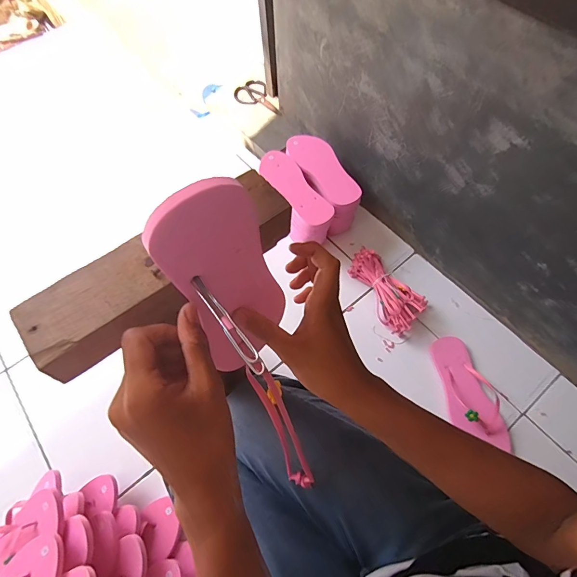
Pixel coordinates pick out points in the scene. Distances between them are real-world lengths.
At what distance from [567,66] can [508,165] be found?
0.523 feet

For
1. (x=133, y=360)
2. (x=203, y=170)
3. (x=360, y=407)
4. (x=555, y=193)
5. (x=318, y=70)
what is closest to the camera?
(x=133, y=360)

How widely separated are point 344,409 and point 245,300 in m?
0.132

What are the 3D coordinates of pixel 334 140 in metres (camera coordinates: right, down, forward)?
(0.115, -0.370, 0.925)

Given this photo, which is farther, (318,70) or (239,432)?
(318,70)

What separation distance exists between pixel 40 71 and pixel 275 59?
164.9 cm

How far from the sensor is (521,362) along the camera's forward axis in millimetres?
775

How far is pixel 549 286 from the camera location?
0.670 metres

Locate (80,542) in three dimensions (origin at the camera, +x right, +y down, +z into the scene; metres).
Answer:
(-0.300, 0.365, 0.532)

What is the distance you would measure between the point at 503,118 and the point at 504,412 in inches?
21.53

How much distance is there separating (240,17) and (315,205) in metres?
1.253

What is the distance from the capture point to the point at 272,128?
1047 millimetres

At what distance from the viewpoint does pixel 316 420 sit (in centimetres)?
42.1

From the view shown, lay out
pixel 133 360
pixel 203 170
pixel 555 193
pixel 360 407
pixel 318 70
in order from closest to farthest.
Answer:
pixel 133 360 < pixel 360 407 < pixel 555 193 < pixel 318 70 < pixel 203 170

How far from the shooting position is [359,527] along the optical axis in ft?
1.391

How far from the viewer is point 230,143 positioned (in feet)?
3.601

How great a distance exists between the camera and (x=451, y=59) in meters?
0.575

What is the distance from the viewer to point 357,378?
1.075 feet

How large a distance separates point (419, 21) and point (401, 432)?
1.994ft

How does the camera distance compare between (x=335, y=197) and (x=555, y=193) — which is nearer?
(x=555, y=193)

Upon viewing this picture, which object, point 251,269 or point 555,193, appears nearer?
point 251,269

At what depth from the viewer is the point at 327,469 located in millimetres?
422

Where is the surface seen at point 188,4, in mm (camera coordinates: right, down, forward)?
(-480, -1364, 1775)
